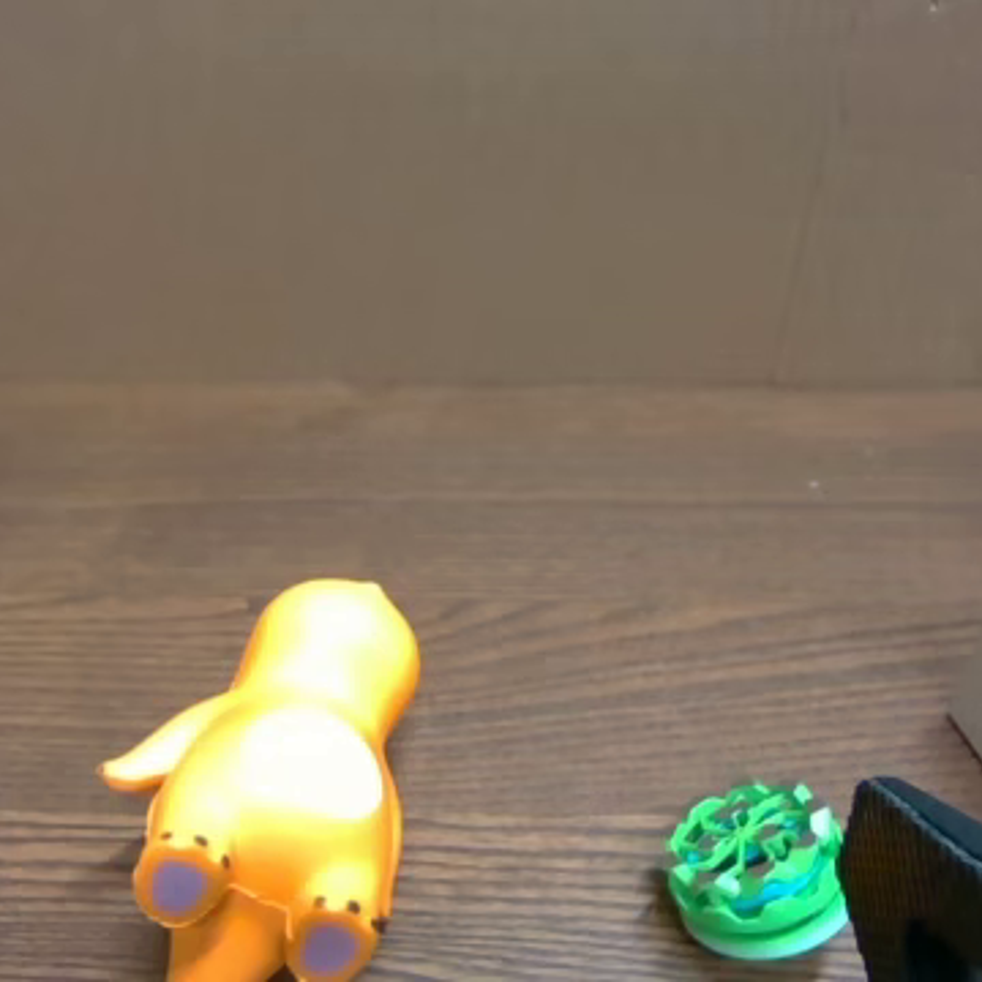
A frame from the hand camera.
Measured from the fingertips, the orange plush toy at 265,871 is 13.2 cm away.
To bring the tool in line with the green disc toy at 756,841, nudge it right.
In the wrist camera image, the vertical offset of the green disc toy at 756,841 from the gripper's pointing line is 12.4 cm down.
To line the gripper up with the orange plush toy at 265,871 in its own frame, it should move 3.6 cm left and 10.0 cm down.
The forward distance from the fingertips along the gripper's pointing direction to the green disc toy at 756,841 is 10.9 cm.
